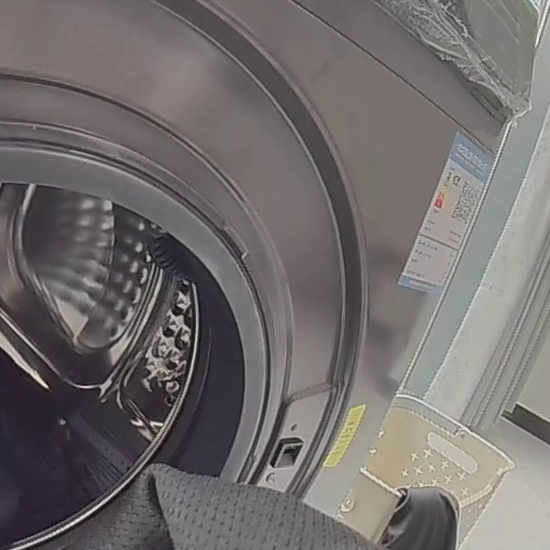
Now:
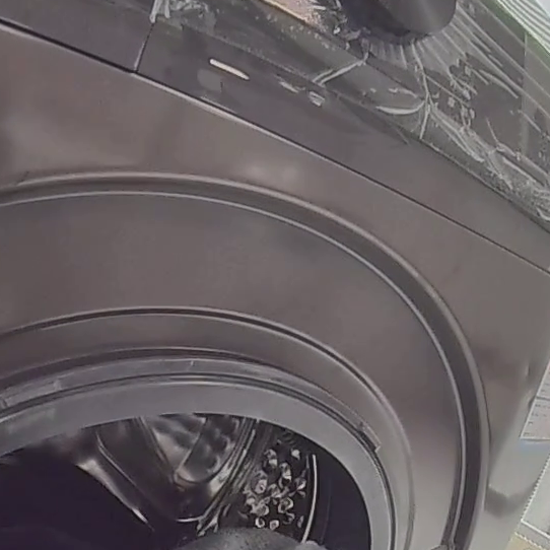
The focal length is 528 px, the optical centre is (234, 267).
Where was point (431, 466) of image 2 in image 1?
[310, 297]
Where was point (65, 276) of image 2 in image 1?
out of view
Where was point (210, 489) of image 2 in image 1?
[111, 356]
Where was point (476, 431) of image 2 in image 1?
[354, 258]
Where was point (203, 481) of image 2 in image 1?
[103, 347]
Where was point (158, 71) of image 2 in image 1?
out of view
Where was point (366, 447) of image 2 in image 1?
[231, 250]
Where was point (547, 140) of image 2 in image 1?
out of view
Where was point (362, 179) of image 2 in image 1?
out of view
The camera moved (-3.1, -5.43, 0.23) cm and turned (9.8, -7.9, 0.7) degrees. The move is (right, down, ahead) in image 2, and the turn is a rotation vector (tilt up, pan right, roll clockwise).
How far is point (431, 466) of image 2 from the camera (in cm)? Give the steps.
In image 1: (310, 297)
Lens distortion: too large to triangulate
Depth by eye ≈ 29.1 cm
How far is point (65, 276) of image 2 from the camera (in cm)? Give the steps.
In image 1: out of view, so can't triangulate
Depth by eye ≈ 17.5 cm
